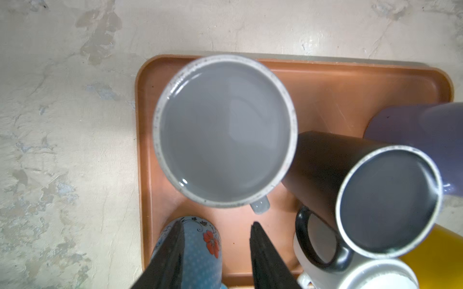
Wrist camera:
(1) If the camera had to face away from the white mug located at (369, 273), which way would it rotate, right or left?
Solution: left
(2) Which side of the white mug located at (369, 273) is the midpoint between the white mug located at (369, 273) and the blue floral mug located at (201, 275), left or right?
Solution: left
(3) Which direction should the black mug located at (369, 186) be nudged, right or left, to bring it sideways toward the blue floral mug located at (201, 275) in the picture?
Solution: left
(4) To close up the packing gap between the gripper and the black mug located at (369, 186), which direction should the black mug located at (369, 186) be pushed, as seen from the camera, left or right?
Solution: left
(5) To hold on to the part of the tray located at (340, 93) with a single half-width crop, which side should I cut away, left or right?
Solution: left
